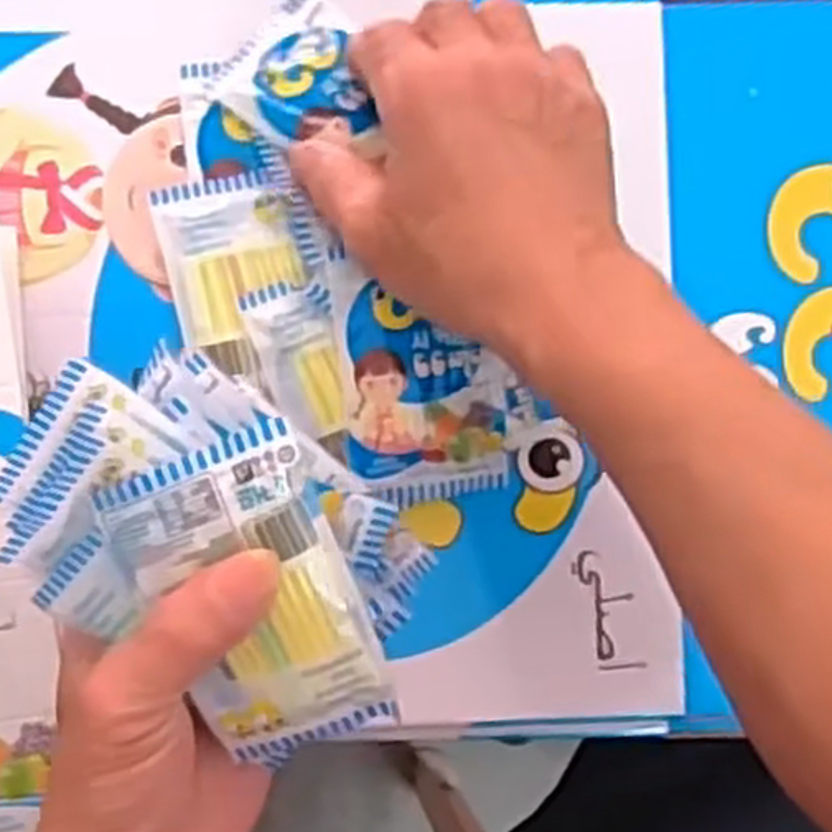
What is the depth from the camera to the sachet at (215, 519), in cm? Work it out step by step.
Opposite edges: (189, 449), (317, 741)
Real size across the line of sight ≈ 9.7 cm
Size in the image = √((317 − 189)² + (741 − 449)²) = 319 px
Focal length ≈ 1180 px
Distance = focal length × real size ÷ size in the image = 1180 × 9.7 ÷ 319 = 35.9 cm
